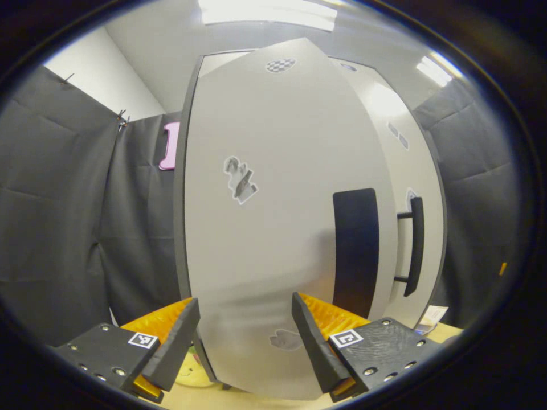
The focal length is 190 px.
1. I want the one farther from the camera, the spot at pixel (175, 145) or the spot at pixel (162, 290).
the spot at pixel (175, 145)
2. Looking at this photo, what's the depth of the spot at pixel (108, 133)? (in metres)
around 0.752 m
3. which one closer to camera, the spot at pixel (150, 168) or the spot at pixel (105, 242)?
the spot at pixel (105, 242)
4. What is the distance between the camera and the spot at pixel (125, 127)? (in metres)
around 0.868 m
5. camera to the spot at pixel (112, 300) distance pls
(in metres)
around 0.533 m
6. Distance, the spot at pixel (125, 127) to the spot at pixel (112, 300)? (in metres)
around 1.325 m
